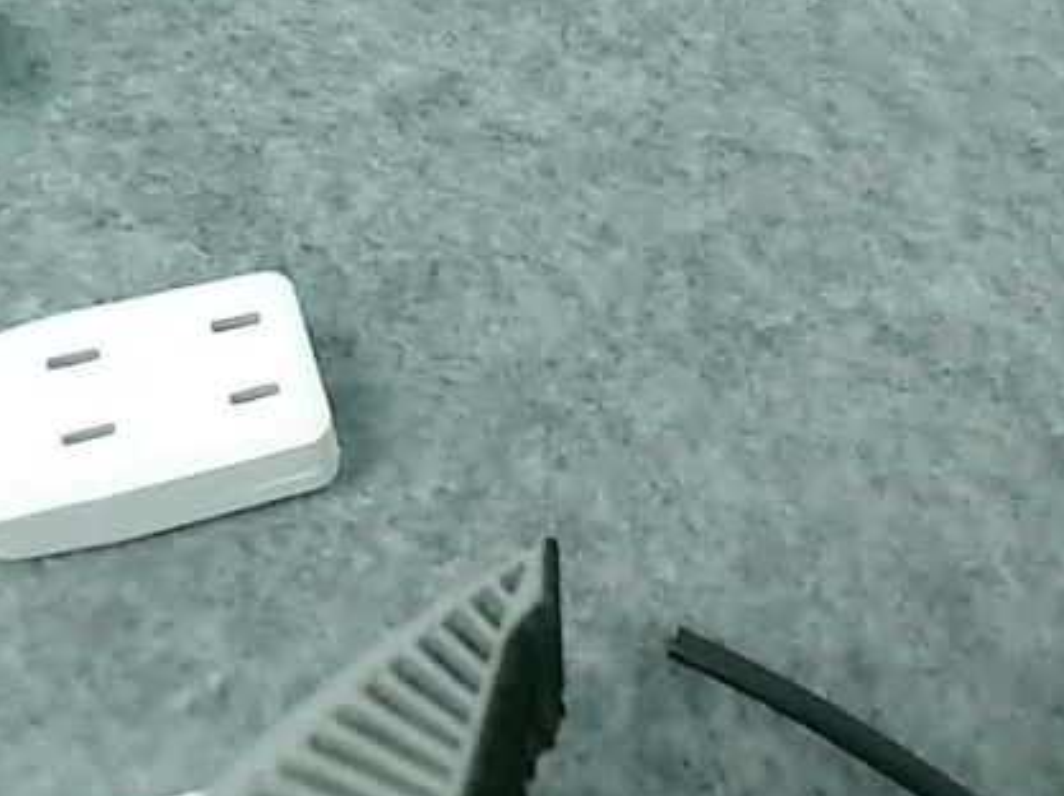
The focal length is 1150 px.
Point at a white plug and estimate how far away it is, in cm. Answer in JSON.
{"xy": [136, 417], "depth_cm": 15.9}
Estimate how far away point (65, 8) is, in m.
0.211
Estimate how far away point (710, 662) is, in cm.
18.6
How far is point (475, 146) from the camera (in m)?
0.221
